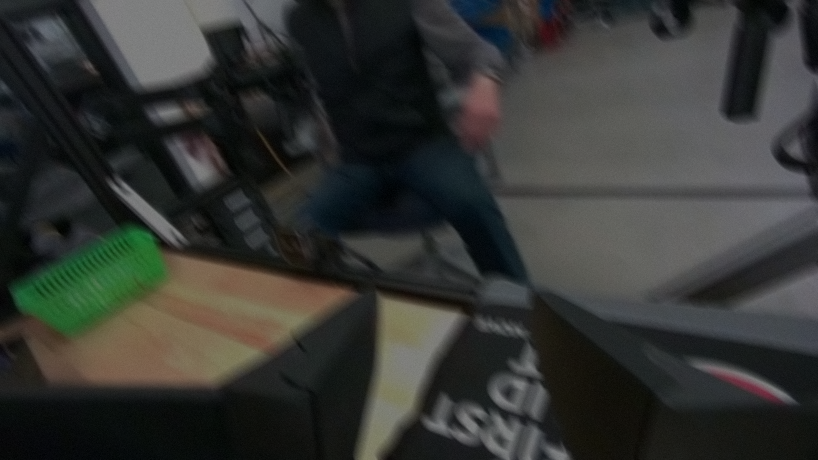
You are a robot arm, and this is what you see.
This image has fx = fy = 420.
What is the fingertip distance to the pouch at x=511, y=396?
6.4 cm

